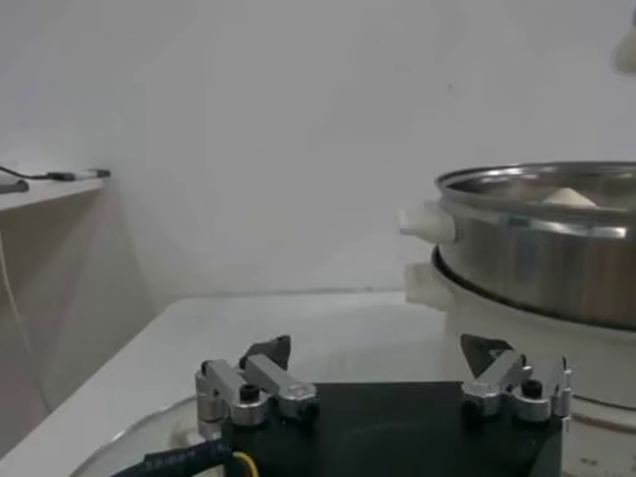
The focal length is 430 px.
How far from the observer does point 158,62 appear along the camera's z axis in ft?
2.189

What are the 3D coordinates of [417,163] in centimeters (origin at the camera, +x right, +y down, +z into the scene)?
(15.7, -11.6, 65.7)

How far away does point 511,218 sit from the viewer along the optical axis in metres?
0.270

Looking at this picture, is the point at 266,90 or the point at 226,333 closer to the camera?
the point at 226,333

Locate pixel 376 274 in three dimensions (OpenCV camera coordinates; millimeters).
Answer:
(99, 60, 710)

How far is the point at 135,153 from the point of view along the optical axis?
0.705m

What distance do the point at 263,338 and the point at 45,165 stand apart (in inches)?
18.46

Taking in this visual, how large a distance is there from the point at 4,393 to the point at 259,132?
2.263ft

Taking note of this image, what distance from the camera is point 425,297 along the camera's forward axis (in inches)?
14.19

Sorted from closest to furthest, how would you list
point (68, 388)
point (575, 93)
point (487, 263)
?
1. point (487, 263)
2. point (575, 93)
3. point (68, 388)

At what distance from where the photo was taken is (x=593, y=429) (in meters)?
0.260

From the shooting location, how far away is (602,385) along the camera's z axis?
0.834ft

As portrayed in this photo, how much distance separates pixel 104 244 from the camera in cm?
74.9

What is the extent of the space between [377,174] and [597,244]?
452 millimetres

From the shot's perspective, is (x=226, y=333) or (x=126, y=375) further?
(x=226, y=333)

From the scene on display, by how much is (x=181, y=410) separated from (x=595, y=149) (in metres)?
0.669

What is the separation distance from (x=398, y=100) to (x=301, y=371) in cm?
41.4

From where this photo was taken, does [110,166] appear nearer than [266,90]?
No

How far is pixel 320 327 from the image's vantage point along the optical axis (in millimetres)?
599

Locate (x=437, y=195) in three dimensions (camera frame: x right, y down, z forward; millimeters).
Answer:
(191, -69, 666)

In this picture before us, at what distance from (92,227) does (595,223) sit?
74.0 centimetres

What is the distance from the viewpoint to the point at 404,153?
65.6cm

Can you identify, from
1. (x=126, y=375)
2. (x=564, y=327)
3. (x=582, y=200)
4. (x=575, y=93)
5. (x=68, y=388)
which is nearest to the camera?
(x=564, y=327)
